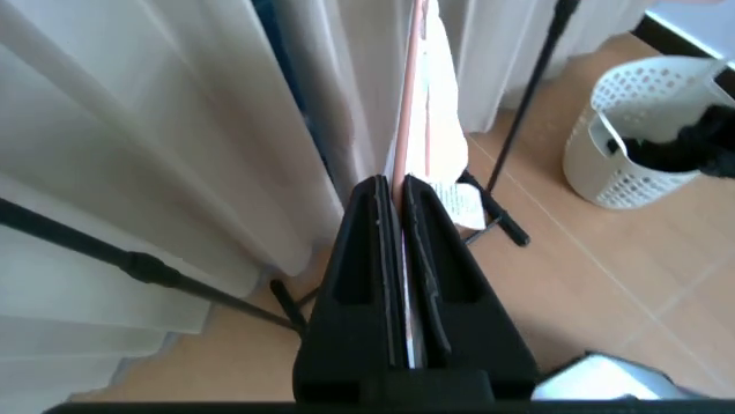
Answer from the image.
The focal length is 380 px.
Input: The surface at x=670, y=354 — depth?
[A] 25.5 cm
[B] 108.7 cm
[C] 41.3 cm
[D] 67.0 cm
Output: B
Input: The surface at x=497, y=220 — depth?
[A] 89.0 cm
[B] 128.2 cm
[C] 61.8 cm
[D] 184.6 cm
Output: B
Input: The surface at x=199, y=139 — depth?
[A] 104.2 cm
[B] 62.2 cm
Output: B
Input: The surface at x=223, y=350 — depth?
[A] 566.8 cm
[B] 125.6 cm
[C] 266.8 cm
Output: B
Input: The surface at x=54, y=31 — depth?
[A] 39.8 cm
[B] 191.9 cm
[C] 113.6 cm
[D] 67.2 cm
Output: A
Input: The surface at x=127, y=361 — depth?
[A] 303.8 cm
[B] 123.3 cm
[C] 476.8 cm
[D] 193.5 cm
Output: B
